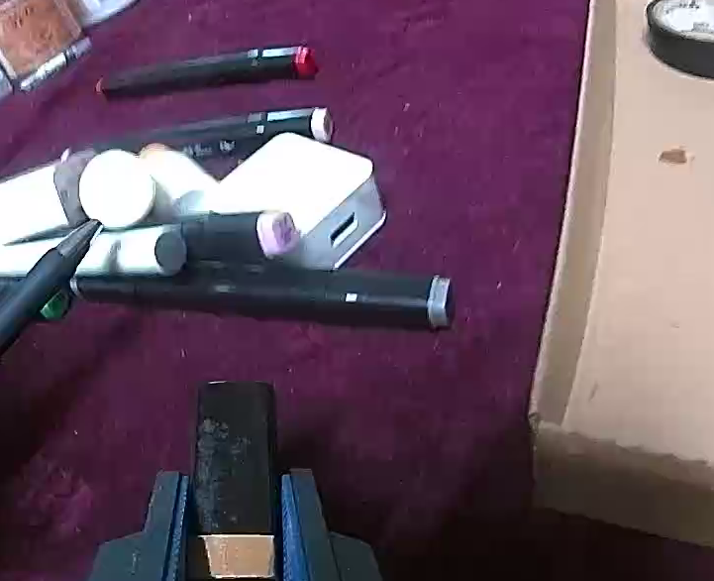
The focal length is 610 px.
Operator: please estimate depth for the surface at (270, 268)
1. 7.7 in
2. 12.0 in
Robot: 1
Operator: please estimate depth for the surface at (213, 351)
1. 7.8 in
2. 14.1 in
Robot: 1
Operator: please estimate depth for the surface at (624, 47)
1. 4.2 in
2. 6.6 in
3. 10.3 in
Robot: 3
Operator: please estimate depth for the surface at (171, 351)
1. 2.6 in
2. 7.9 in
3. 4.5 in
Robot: 2
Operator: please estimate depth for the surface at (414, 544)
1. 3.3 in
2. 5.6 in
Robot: 2
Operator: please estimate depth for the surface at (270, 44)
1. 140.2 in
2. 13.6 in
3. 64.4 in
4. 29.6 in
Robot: 2
